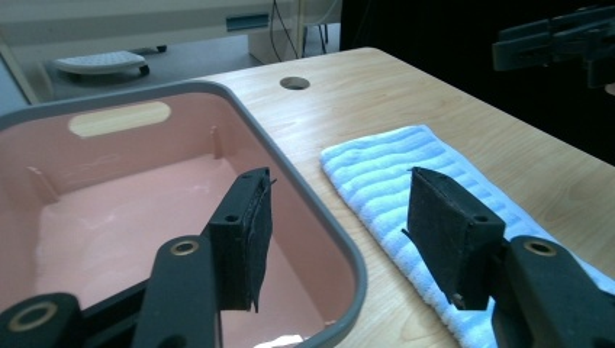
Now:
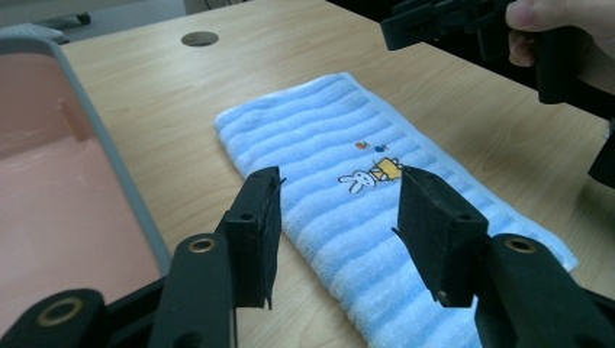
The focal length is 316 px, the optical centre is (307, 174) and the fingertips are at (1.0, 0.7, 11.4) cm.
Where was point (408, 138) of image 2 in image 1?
[479, 186]
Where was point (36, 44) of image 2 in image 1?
[213, 87]
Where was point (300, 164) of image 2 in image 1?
[394, 197]
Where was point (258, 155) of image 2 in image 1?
[360, 186]
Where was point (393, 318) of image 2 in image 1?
[480, 322]
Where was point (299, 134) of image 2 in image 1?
[390, 172]
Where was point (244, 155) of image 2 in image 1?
[347, 185]
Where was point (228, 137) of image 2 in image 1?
[333, 168]
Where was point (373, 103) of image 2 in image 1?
[448, 153]
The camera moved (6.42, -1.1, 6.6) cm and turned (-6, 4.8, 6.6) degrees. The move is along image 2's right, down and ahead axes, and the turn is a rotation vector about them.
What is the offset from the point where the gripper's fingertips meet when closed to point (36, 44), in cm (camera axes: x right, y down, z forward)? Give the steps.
Same point in image 1: (213, 87)
Lens distortion: small
With the camera's turn undone = (213, 87) rotated by (6, -4.8, -6.6) degrees = (167, 61)
Disparity in x = 167 - 36 = 131 px
Pixels from centre = 167 - 307 = -140 px
Depth = (focal length · move right - pixels from centre · move ahead) / disparity = (316 · 6.42 - (-140) · 6.6) / 131 = (2028.72 - (-924)) / 131 = 2952.72 / 131 = 22.5 cm
Right of the camera ≈ -19.5 cm
Down from the camera ≈ -9.4 cm
From the fingertips = (right, down, depth) - fingertips = (-19.5, -9.4, 22.5) - (1.0, 0.7, 11.4) = (-20.5, -10.1, 11.1) cm
Between the fingers? no
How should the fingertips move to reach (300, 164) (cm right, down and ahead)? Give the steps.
Same point in image 1: (394, 197)
Lens distortion: small
With the camera's turn undone = (394, 197) rotated by (6, -4.8, -6.6) degrees = (366, 155)
Disparity in x = 366 - 300 = 66 px
Pixels from centre = 366 - 307 = 59 px
Depth = (focal length · move right - pixels from centre · move ahead) / disparity = (316 · 6.42 - 59 · 6.6) / 66 = (2028.72 - 389.4) / 66 = 1639.32 / 66 = 24.8 cm
Right of the camera = (x - centre x) · depth / focal length = (300 - 307) · 24.8 / 316 = -0.5 cm
Down from the camera = (y - centre y) · depth / focal length = (164 - 174) · 24.8 / 316 = -0.8 cm
From the fingertips = (right, down, depth) - fingertips = (-0.5, -0.8, 24.8) - (1.0, 0.7, 11.4) = (-1.5, -1.5, 13.4) cm
Between the fingers? no
